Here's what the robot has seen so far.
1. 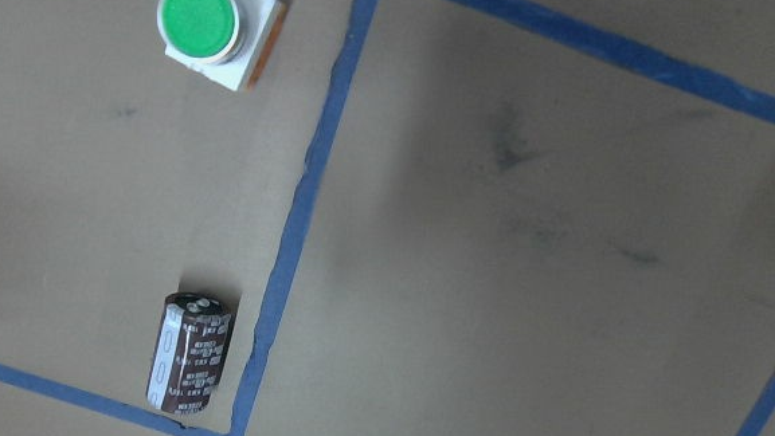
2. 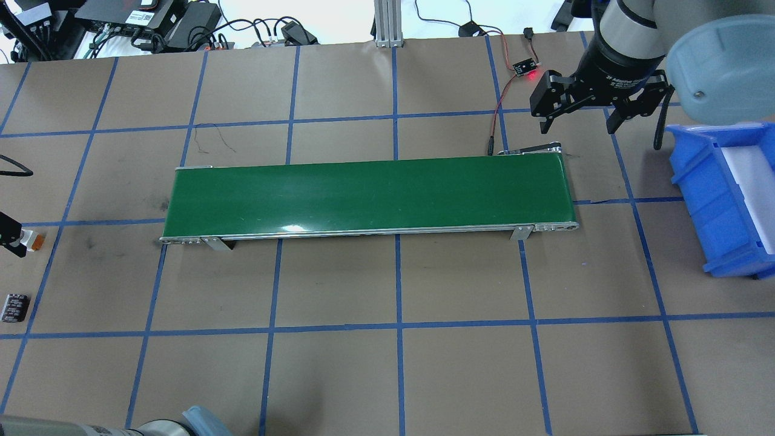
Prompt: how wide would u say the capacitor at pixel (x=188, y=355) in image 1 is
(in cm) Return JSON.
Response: {"answer_cm": 3.2}

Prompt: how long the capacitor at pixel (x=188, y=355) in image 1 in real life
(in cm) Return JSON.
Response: {"answer_cm": 5.6}

